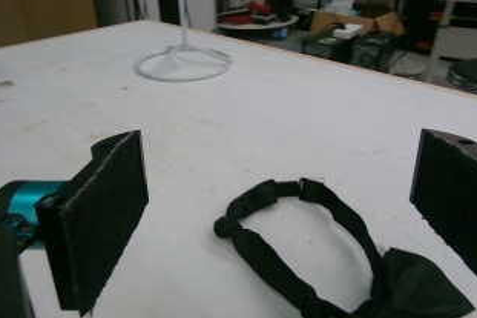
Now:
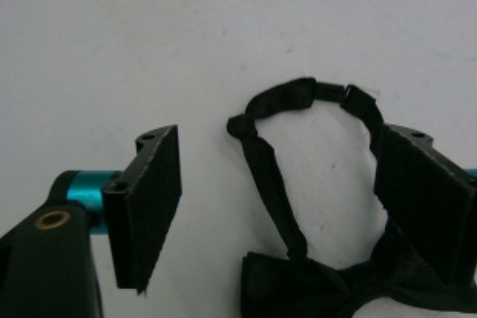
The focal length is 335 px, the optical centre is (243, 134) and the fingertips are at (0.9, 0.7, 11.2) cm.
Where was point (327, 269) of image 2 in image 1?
[340, 310]
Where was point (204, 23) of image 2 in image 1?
[172, 166]
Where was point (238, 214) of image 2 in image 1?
[245, 300]
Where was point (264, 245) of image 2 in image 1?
[276, 316]
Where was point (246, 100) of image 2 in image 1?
[223, 208]
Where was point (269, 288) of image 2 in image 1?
out of view
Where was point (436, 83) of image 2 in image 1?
[361, 170]
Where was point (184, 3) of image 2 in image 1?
[152, 156]
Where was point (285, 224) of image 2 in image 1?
[290, 282]
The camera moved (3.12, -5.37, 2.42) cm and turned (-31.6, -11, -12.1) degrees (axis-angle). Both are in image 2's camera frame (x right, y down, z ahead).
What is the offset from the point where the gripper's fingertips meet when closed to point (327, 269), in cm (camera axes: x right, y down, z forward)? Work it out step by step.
Same point in image 1: (340, 310)
Lens distortion: small
Corrected for the turn = (340, 310) rotated by (31.6, 11, 12.1) degrees = (379, 138)
Parallax in y = 138 - 269 = -131 px
Pixels from centre = 138 - 134 = 4 px
Depth = (focal length * move down - pixels from centre * move ahead) / parallax = (335 * (-5.37) - 4 * 2.42) / (-131) = (-1798.95 - 9.68) / (-131) = -1808.63 / (-131) = 13.8 cm
Right of the camera = (x - centre x) * depth / focal length = (327 - 243) * 13.8 / 335 = 3.5 cm
Down from the camera = (y - centre y) * depth / focal length = (269 - 134) * 13.8 / 335 = 5.6 cm
Offset = (right, down, depth) - fingertips = (3.5, 5.6, 13.8) - (0.9, 0.7, 11.2) = (2.6, 4.9, 2.6) cm
If I closed now, would that point be between the fingertips? no
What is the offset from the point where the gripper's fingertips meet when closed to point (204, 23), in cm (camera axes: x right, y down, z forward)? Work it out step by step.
Same point in image 1: (172, 166)
Lens distortion: small
Corrected for the turn = (172, 166) rotated by (31.6, 11, 12.1) degrees = (250, -39)
Parallax in y = -39 - 23 = -62 px
Pixels from centre = -39 - 134 = -173 px
Depth = (focal length * move down - pixels from centre * move ahead) / parallax = (335 * (-5.37) - (-173) * 2.42) / (-62) = (-1798.95 - (-418.66)) / (-62) = -1380.29 / (-62) = 22.3 cm
Right of the camera = (x - centre x) * depth / focal length = (204 - 243) * 22.3 / 335 = -2.6 cm
Down from the camera = (y - centre y) * depth / focal length = (23 - 134) * 22.3 / 335 = -7.4 cm
Offset = (right, down, depth) - fingertips = (-2.6, -7.4, 22.3) - (0.9, 0.7, 11.2) = (-3.5, -8.1, 11.1) cm
If I closed now, would that point be between the fingertips? no
